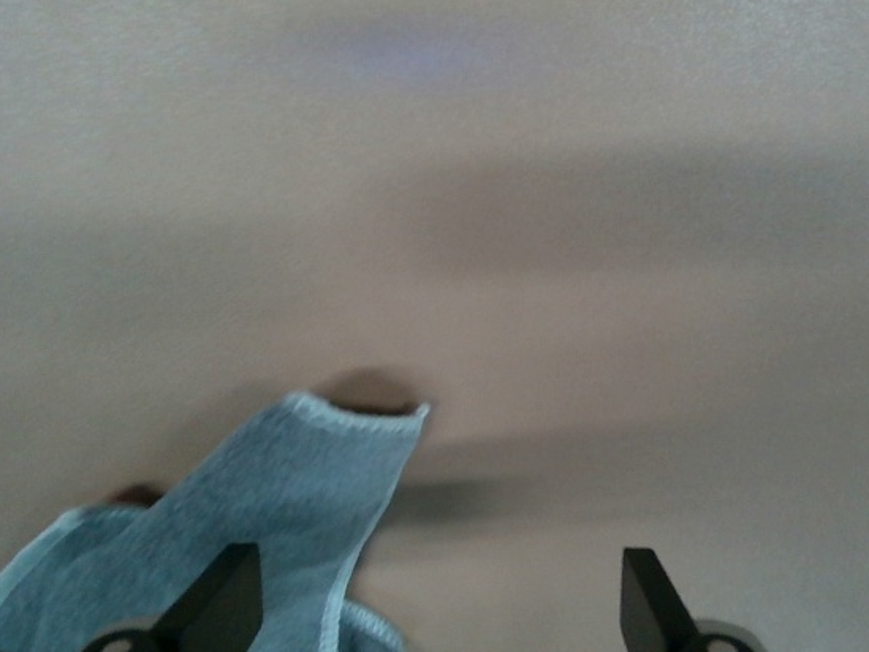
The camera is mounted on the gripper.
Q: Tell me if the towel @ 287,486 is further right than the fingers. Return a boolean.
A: False
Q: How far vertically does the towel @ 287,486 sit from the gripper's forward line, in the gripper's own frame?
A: 0.8 inches up in the tool frame.
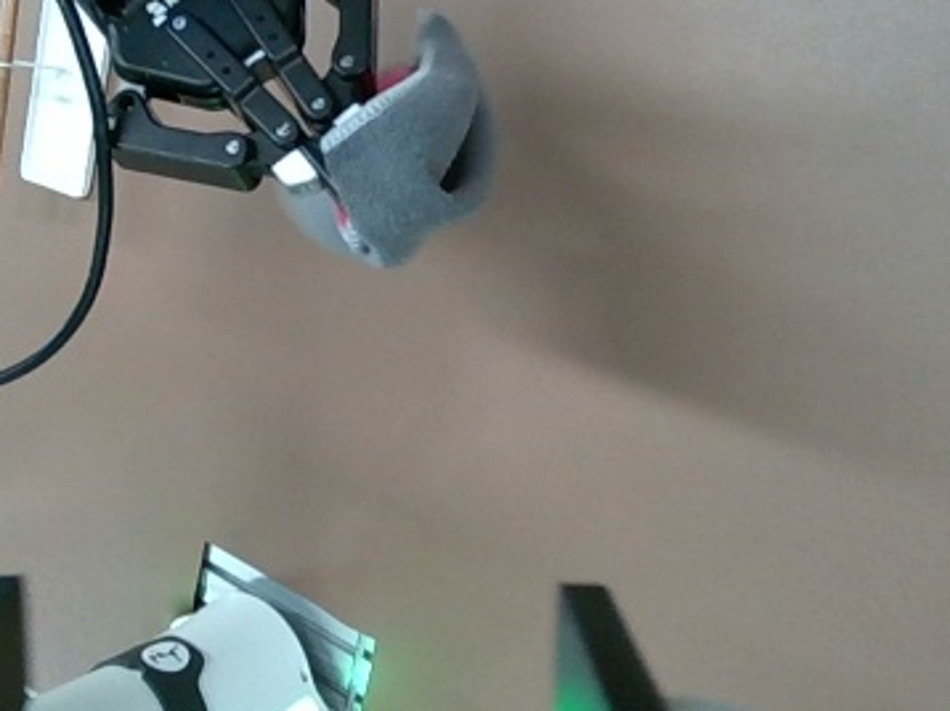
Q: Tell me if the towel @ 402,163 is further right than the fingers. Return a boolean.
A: True
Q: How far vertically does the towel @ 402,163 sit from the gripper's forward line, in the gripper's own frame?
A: 2.4 inches up in the tool frame.
